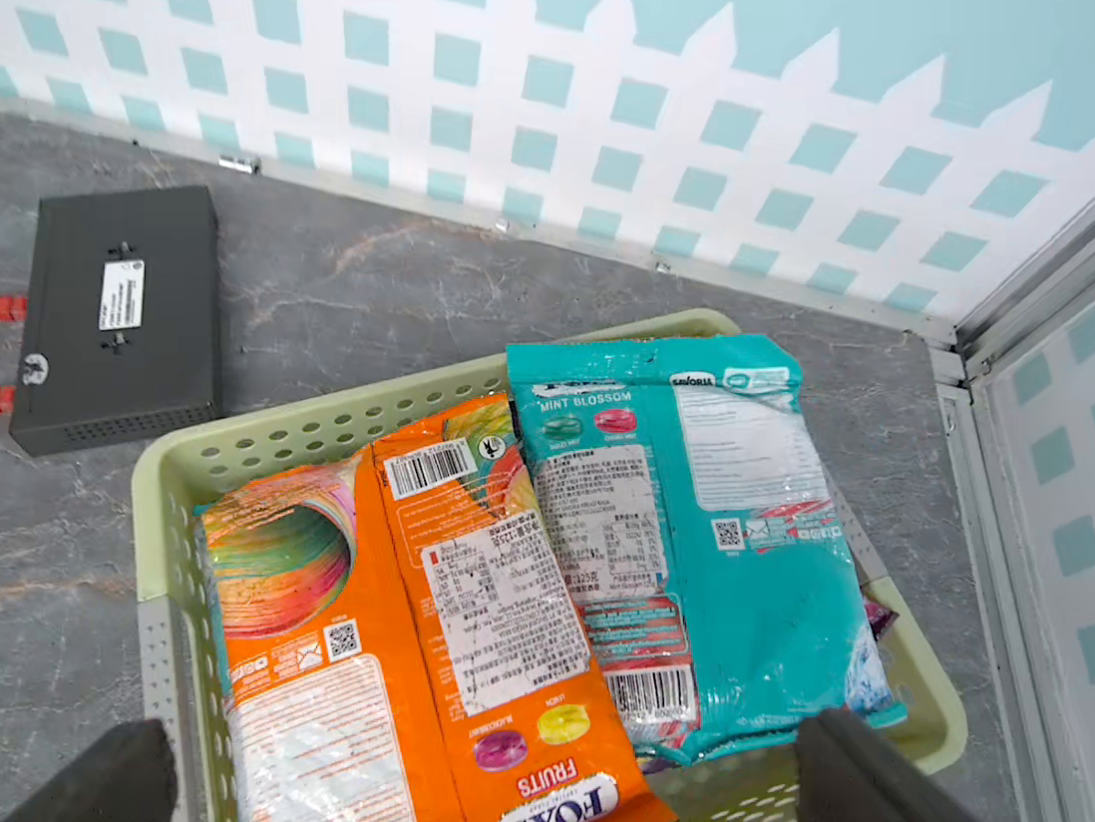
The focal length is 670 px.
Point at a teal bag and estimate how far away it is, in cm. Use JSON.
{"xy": [678, 477], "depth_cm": 28.7}
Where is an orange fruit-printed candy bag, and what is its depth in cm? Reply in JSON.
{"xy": [551, 789], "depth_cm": 22.7}
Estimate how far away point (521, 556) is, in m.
0.27
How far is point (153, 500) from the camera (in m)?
0.27
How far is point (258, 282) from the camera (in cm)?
43.9
